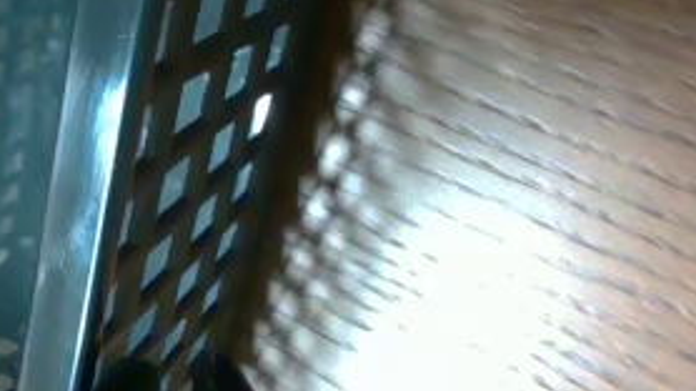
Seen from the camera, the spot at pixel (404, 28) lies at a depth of 0.143 meters.
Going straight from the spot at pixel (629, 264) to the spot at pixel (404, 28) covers 0.053 meters.
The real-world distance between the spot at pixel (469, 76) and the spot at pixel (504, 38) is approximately 0.009 meters.
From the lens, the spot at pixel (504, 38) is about 0.138 meters away.
